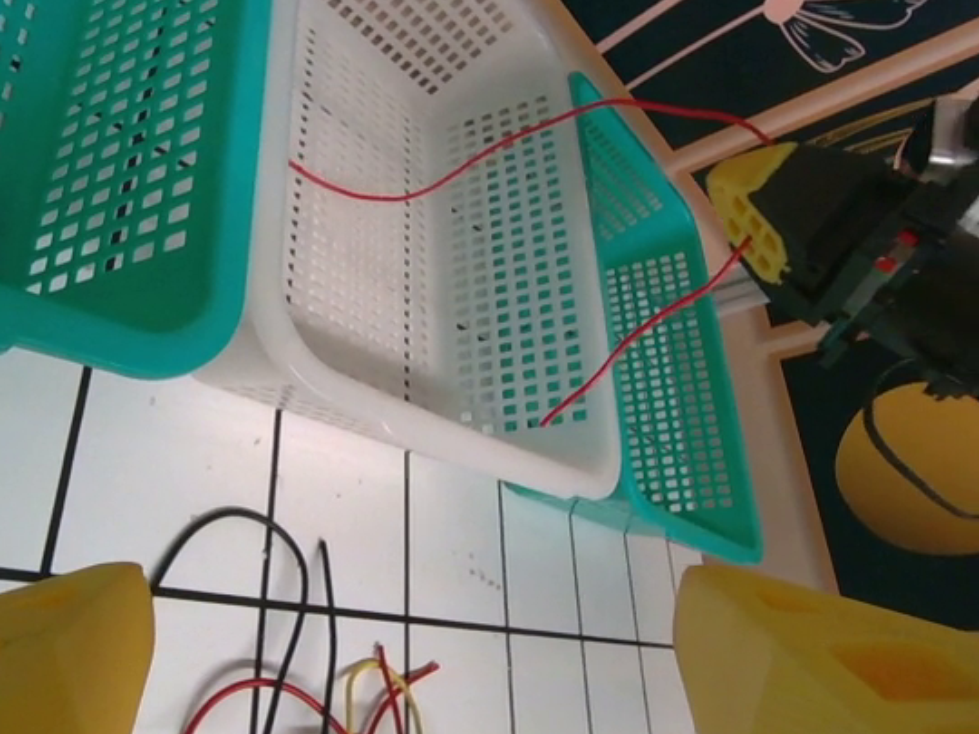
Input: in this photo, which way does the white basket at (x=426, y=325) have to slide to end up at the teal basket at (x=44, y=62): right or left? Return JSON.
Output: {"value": "left"}
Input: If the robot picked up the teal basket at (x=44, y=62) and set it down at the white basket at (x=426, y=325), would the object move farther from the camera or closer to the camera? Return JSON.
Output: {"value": "farther"}
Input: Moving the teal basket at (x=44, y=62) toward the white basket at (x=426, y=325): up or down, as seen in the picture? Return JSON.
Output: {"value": "down"}
